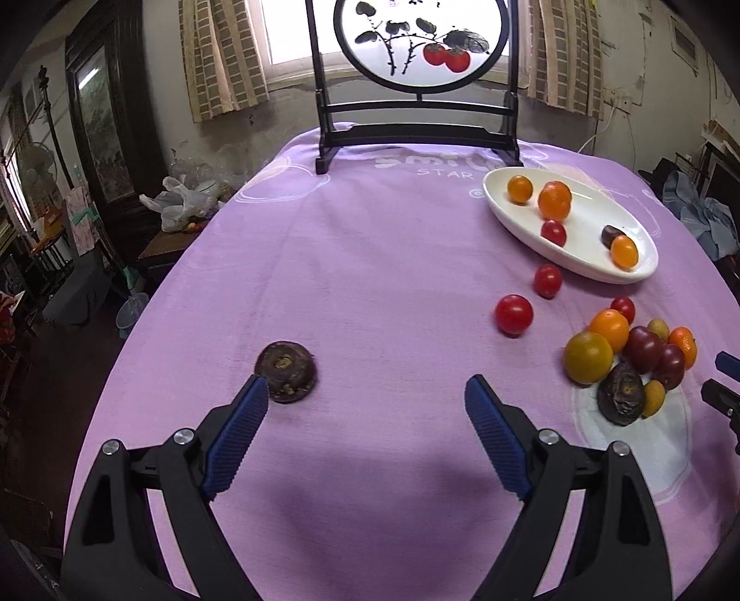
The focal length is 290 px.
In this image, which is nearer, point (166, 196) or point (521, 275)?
point (521, 275)

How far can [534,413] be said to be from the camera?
0.511 feet

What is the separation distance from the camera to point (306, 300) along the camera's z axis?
237 mm

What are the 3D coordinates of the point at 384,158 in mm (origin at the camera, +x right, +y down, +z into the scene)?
(32, -254, 450)

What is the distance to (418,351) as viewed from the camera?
19.8 cm

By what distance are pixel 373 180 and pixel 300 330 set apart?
0.859 ft

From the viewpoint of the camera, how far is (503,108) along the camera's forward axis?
371 mm

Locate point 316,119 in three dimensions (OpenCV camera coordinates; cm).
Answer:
(-19.8, -74.5, 95.6)

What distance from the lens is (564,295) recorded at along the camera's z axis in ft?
0.724

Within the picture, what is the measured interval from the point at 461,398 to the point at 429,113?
1101mm

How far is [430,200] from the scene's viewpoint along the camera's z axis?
1.109 ft

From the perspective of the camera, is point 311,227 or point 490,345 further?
point 311,227

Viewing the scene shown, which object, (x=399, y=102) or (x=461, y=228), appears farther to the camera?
(x=399, y=102)

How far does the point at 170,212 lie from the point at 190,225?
0.101 m

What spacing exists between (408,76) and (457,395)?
49.1 cm

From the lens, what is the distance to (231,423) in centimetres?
7.8

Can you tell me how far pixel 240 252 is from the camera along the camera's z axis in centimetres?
28.6

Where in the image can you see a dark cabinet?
(111, 124)
